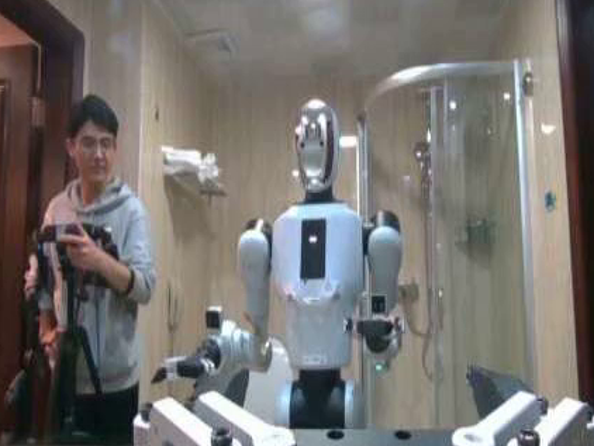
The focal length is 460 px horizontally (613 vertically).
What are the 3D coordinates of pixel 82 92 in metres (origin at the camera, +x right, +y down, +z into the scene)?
(-0.890, -0.416, 2.025)

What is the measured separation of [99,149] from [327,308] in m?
0.952

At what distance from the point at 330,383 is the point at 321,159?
447 millimetres

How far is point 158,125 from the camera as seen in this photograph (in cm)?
218.5

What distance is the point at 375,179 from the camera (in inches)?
100.08

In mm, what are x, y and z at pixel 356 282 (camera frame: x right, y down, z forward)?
(168, 115, 1211)

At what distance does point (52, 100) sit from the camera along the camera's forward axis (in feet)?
6.437

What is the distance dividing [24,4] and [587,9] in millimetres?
1933

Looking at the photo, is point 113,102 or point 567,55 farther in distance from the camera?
point 113,102

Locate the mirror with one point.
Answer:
(472, 194)

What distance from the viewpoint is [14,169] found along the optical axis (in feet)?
6.344

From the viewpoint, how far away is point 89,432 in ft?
5.192

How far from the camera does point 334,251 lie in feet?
3.926

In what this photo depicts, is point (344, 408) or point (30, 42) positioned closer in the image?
point (344, 408)

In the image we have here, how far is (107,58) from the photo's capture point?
2.063m

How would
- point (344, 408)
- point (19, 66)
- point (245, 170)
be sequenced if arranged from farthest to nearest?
point (245, 170)
point (19, 66)
point (344, 408)

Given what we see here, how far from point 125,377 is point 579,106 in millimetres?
1657

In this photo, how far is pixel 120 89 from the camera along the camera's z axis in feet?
6.712
